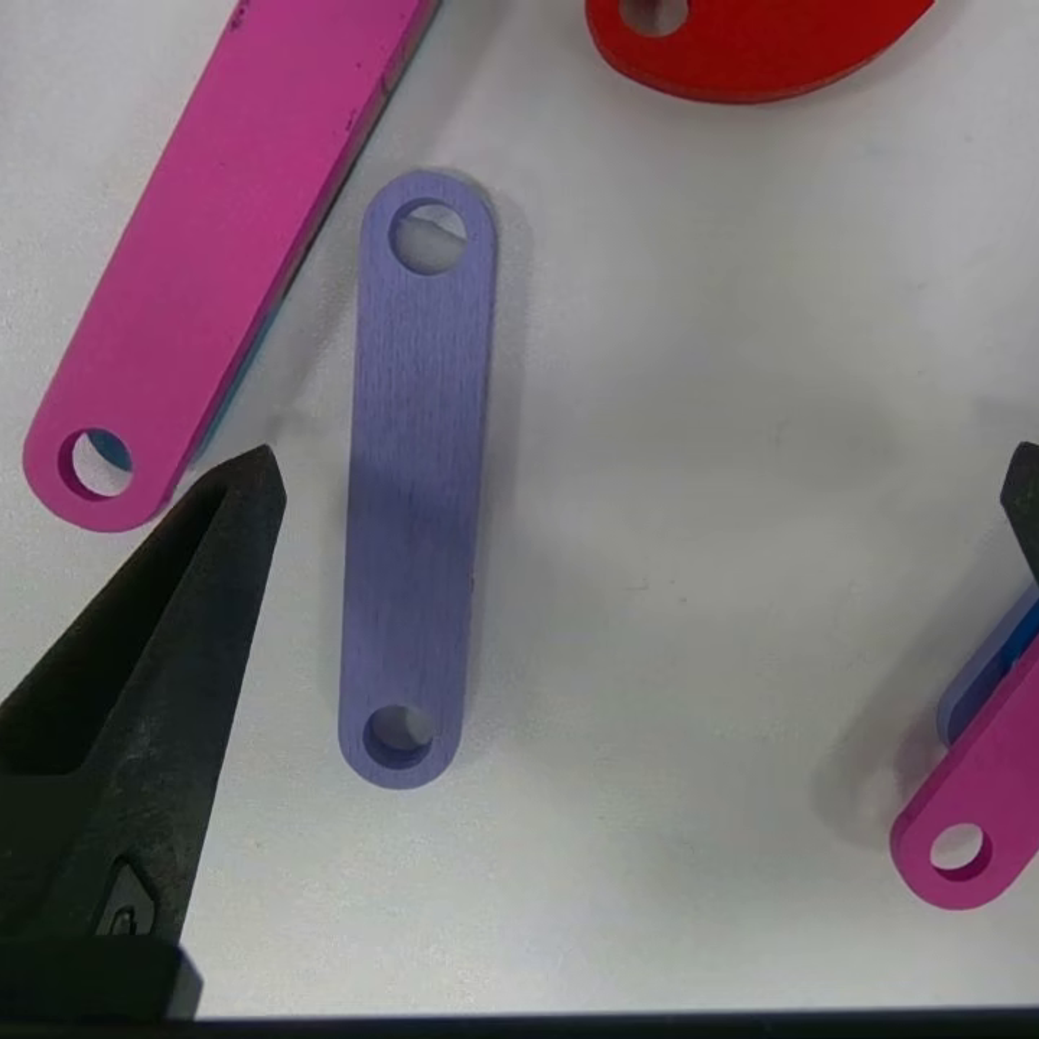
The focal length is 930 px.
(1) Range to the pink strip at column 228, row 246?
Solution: 12.0 cm
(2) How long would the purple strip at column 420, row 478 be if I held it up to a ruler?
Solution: 8.9 cm
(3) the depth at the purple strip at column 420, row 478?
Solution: 13.0 cm
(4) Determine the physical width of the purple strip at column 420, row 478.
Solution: 1.9 cm
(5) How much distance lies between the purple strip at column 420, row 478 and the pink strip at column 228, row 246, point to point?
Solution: 3.9 cm
